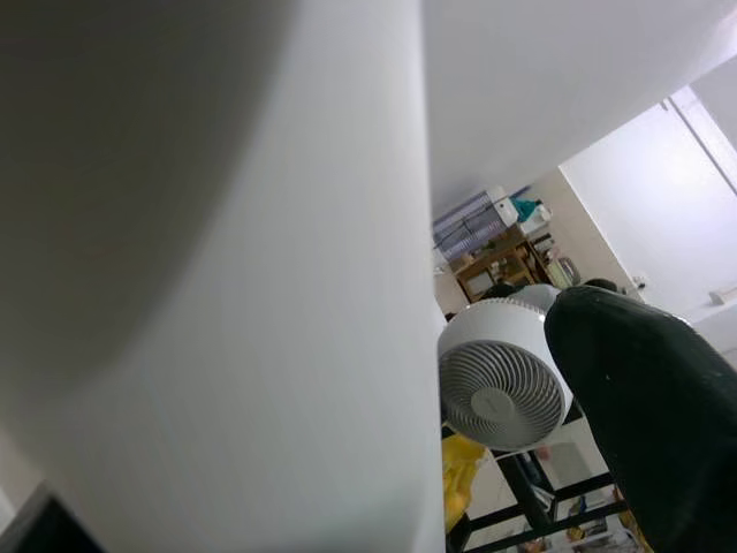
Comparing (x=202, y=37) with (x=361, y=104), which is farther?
(x=202, y=37)

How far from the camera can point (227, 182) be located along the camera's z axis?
0.308ft

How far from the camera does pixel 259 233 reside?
0.309 feet

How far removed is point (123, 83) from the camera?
0.302ft

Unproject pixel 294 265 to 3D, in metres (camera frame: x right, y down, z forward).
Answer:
(-0.017, -0.002, 0.095)

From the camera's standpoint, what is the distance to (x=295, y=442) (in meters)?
0.06

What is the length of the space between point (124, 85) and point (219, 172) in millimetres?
25

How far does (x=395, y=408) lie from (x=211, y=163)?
0.06 meters

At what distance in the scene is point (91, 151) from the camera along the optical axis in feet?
0.30

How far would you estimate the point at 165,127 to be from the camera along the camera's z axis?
0.304 ft

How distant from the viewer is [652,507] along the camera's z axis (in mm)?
66

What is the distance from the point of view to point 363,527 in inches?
2.72

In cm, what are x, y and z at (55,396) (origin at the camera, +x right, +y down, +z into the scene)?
(-3.9, 1.5, 5.6)

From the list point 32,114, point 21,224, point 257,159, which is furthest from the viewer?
point 257,159

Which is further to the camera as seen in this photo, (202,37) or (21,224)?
(202,37)

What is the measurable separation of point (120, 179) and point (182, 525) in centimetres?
6.5

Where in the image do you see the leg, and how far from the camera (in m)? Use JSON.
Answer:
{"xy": [220, 277], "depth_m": 0.056}
